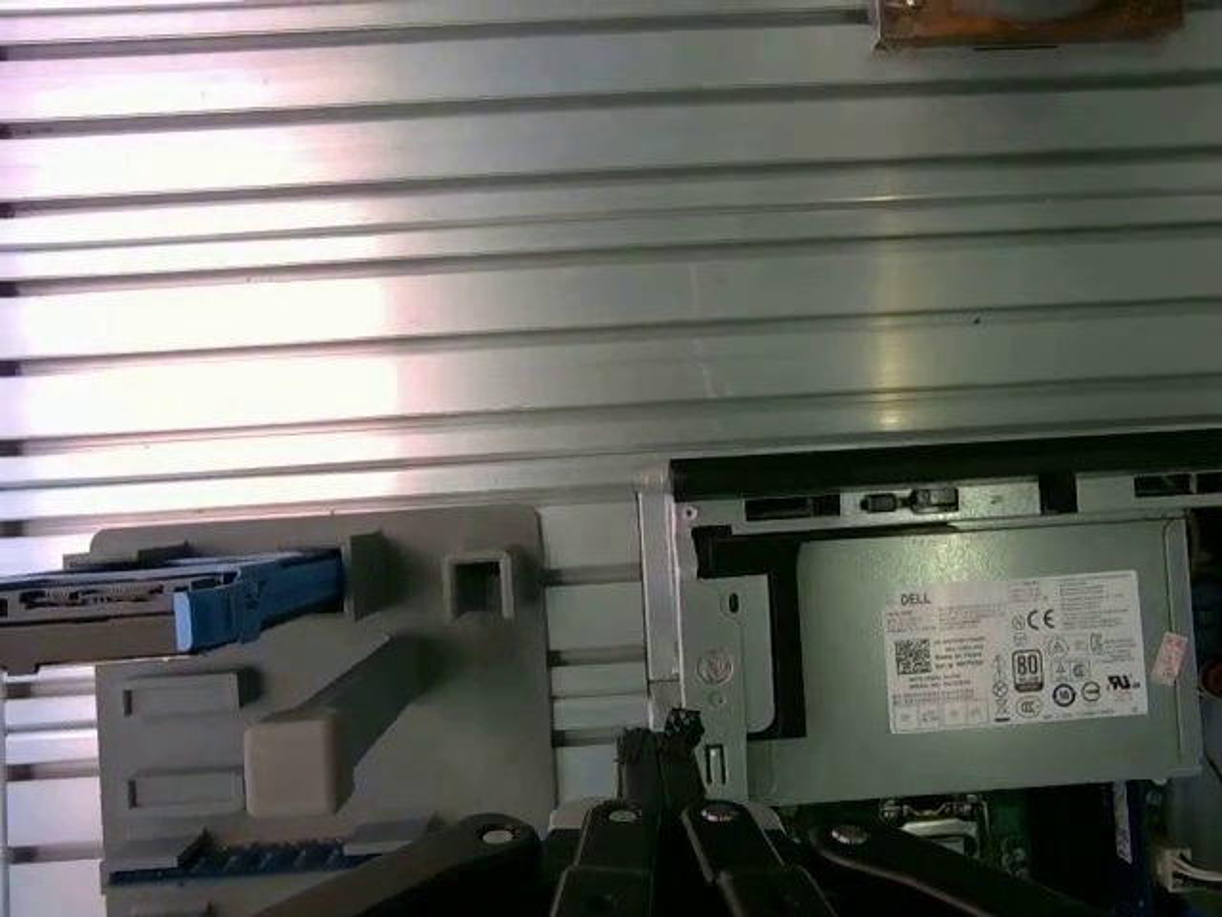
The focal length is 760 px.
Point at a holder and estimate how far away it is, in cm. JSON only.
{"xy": [325, 725], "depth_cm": 22.9}
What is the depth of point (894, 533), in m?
0.219
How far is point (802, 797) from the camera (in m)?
0.216
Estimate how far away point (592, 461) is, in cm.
37.6
